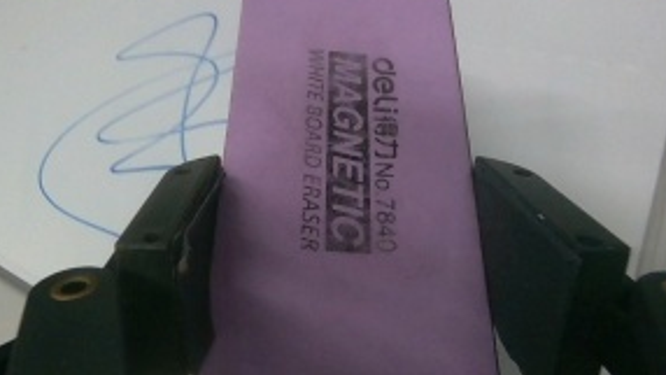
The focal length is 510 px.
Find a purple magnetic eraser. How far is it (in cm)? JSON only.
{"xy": [348, 364], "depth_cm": 8.2}
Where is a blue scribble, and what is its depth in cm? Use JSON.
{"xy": [140, 129], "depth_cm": 24.8}
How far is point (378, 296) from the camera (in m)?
0.086
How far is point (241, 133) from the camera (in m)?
0.098
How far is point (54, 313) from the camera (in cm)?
6.1
